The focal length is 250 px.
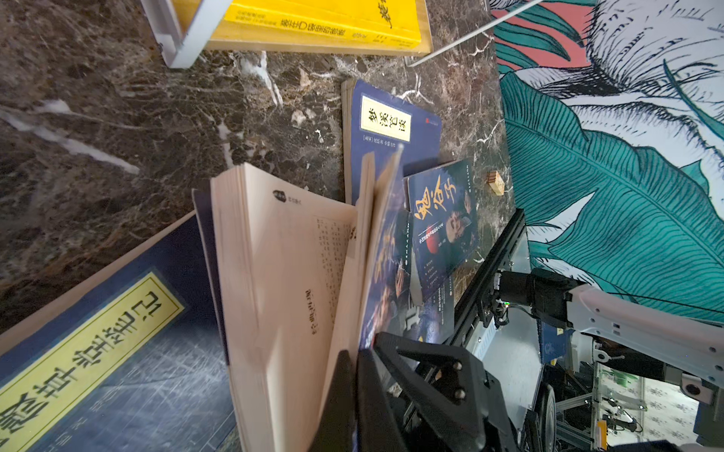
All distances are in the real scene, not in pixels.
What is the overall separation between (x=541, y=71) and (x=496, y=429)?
2.448ft

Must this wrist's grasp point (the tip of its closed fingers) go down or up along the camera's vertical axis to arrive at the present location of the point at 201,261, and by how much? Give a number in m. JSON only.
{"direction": "up", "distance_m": 0.025}

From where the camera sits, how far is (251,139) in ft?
0.65

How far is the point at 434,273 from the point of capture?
1.088ft

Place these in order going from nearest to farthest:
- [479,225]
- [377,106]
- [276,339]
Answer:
1. [276,339]
2. [377,106]
3. [479,225]

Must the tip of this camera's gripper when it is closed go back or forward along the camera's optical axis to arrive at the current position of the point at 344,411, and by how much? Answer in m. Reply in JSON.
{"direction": "back", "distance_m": 0.029}

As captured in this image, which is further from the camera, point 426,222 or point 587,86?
point 587,86

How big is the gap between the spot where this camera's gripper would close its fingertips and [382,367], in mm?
128

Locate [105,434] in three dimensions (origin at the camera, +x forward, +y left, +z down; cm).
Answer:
(13.1, 12.9, 10.5)

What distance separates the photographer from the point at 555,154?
0.66m

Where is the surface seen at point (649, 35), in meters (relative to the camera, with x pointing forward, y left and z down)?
(0.495, -0.578, -0.334)

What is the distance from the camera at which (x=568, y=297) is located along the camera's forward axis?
0.42 m

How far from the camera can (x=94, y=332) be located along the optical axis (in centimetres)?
12.4

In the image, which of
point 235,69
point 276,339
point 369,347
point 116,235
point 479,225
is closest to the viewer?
point 369,347

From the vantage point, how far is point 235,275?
0.11 meters

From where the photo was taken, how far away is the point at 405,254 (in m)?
0.29

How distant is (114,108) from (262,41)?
0.313ft

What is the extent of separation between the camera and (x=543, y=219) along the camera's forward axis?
29.03 inches

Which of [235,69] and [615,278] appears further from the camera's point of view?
[615,278]

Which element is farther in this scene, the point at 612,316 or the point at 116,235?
the point at 612,316

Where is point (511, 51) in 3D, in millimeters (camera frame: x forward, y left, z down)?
(641, -400, -394)

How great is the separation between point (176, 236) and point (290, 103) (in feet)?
0.45

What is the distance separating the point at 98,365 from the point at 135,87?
0.471 feet

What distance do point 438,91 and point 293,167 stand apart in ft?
1.00

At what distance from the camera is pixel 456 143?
1.482 ft

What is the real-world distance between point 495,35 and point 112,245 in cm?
84.4

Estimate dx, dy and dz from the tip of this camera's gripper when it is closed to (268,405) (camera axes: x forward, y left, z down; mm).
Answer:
(10, 35, 21)
